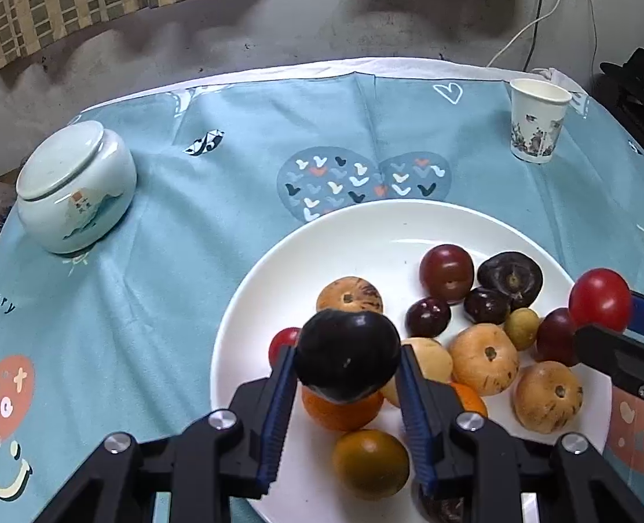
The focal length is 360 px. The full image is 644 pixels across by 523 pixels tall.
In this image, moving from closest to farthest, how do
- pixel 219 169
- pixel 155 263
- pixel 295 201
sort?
1. pixel 155 263
2. pixel 295 201
3. pixel 219 169

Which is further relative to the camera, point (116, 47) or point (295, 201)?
point (116, 47)

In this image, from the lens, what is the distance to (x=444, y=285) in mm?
219

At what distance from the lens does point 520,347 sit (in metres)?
0.207

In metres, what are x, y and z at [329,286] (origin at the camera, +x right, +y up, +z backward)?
(0.005, -0.015, -0.219)

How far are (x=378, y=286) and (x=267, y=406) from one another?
0.175 meters

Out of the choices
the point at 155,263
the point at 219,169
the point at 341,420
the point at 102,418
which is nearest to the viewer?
the point at 341,420

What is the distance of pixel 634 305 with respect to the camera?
4.42 inches

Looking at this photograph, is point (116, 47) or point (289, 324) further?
point (116, 47)

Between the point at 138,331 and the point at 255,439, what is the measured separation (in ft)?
0.663

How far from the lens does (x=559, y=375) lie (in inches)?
6.77

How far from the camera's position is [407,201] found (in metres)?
0.263

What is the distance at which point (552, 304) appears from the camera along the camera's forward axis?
219 mm

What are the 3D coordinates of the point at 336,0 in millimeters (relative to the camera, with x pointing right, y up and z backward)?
(25, 677, -743)

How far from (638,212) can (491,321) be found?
0.278 m

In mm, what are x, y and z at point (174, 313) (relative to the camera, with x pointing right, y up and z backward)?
(-112, -38, -251)

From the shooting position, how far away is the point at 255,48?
835 mm

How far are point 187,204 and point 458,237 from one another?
0.238m

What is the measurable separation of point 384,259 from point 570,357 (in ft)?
0.493

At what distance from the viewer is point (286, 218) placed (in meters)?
0.302

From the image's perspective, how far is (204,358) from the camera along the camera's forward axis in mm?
229

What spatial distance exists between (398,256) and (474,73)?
37.7 cm
